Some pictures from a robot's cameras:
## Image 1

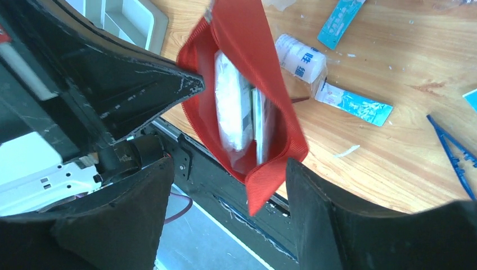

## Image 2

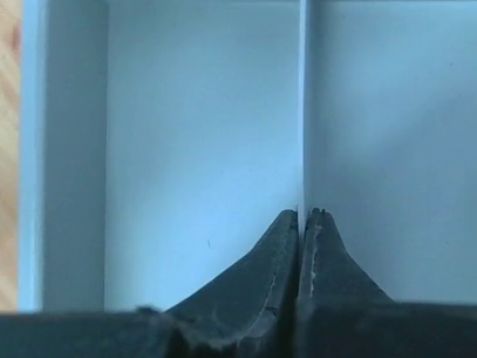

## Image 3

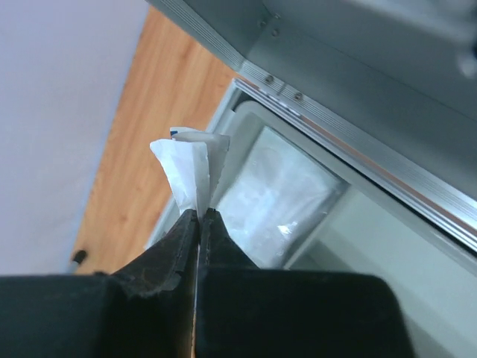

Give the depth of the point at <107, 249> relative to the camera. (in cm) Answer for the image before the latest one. 17.0 cm
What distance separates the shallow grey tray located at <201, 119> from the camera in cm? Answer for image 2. 16.4 cm
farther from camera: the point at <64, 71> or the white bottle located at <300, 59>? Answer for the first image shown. the white bottle located at <300, 59>
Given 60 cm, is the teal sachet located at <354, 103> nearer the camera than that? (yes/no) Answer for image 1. yes
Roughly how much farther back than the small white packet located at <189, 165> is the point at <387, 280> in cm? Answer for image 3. 6.7 cm
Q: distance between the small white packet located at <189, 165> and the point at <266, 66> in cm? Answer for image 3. 8.5 cm
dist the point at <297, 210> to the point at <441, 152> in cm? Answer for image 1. 19.8 cm
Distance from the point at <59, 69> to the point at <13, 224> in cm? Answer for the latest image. 23.0 cm
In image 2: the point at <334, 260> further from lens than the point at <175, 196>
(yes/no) no
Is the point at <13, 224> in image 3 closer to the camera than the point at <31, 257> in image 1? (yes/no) no
